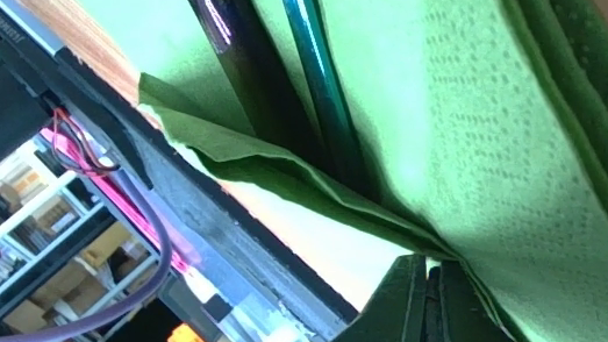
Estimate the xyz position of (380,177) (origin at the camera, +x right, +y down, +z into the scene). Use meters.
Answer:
(0.014, 0.001, 0.133)

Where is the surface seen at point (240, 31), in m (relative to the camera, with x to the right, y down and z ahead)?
(-0.010, -0.023, 0.129)

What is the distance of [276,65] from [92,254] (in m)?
5.316

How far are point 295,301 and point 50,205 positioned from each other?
14.334 ft

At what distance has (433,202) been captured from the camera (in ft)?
0.381

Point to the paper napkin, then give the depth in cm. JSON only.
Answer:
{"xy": [480, 114], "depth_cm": 7.9}

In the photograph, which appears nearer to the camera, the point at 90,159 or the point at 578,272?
the point at 578,272

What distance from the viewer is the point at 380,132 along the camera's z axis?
0.385 ft

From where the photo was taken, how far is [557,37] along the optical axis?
0.065 meters

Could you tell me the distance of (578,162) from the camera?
0.219ft

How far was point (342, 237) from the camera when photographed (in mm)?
200

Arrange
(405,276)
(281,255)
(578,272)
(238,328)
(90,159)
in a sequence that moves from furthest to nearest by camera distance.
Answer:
(238,328) > (90,159) > (281,255) > (405,276) > (578,272)

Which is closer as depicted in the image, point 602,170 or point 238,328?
point 602,170

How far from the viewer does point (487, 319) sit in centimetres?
10.5

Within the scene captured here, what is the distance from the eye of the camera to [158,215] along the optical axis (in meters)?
0.499

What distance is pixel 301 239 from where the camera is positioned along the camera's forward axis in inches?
10.32

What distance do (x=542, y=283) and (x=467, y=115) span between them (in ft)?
0.102
